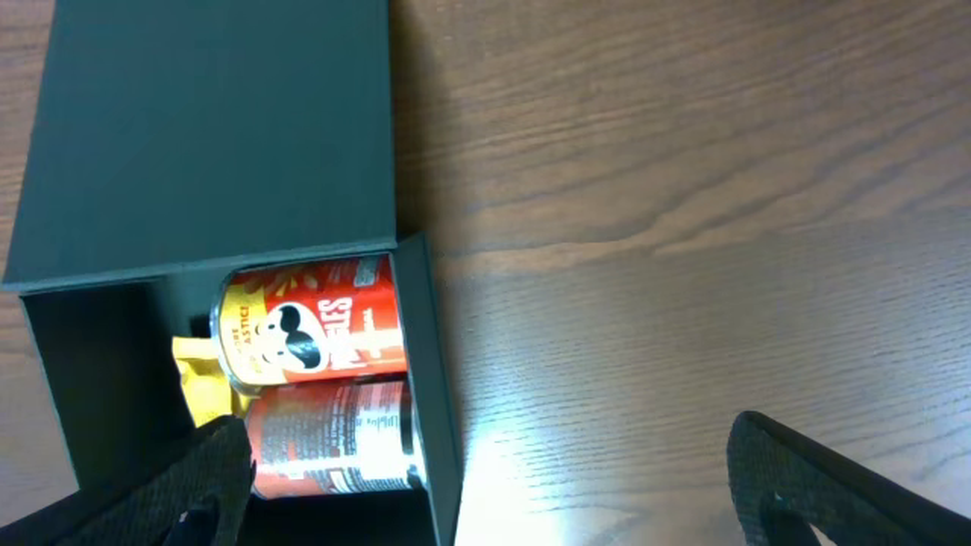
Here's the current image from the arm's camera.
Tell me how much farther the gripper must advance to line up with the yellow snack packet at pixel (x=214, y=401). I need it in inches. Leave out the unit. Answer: 6.6
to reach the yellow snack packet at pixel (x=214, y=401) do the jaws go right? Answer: no
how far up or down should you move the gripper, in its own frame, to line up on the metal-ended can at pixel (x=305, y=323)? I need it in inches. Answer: down 2.3
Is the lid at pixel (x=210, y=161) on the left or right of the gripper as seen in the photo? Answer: left
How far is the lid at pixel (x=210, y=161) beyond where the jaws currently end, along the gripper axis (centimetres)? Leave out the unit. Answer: 17.7
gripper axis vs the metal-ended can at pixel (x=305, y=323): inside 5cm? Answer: no
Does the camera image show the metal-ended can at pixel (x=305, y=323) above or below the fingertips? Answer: above
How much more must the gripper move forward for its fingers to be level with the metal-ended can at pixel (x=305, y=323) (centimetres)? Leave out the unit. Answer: 14.4
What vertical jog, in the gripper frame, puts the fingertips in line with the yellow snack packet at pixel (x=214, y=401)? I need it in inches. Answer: down 5.0
